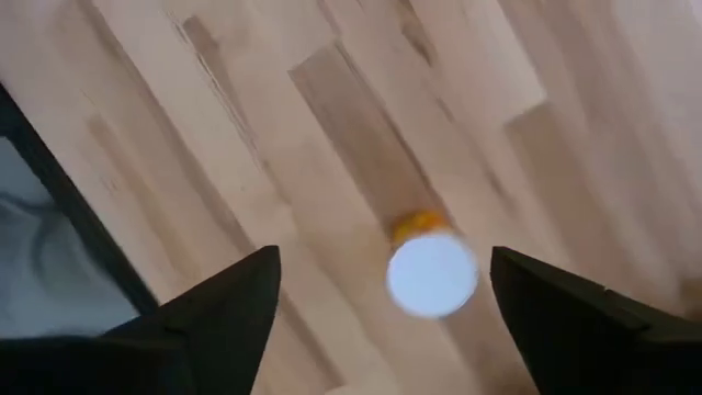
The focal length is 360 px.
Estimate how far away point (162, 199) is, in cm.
26.0
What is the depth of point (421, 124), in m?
0.232
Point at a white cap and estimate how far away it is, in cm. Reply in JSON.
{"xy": [432, 269], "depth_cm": 18.1}
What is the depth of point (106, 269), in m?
0.271
